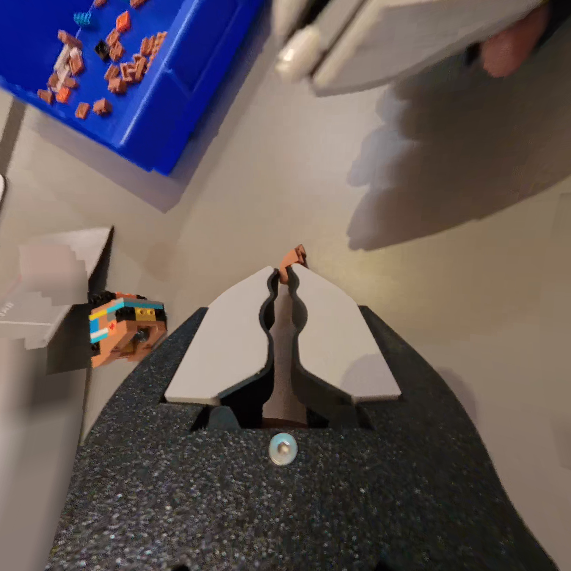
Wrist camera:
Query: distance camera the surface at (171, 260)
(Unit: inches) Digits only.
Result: 7.7
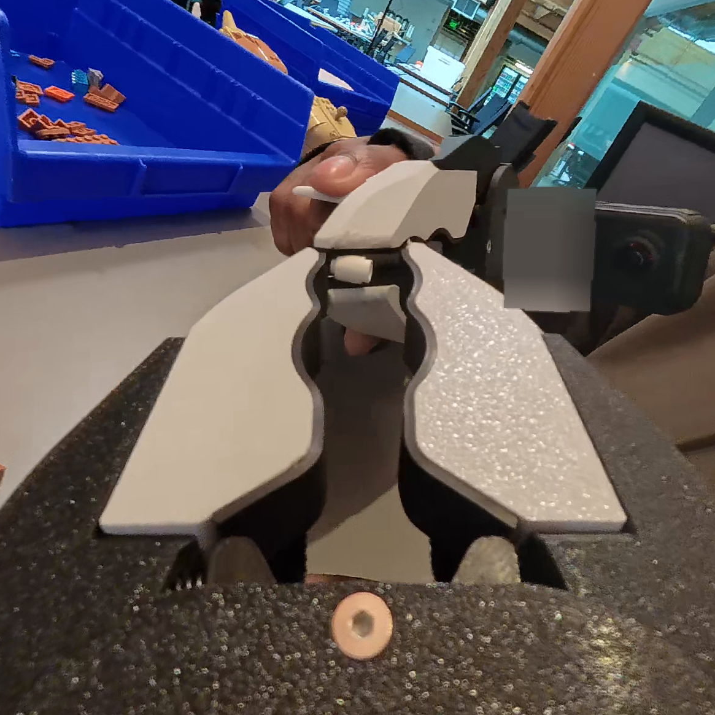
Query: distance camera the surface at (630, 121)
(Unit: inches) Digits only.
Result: 29.8
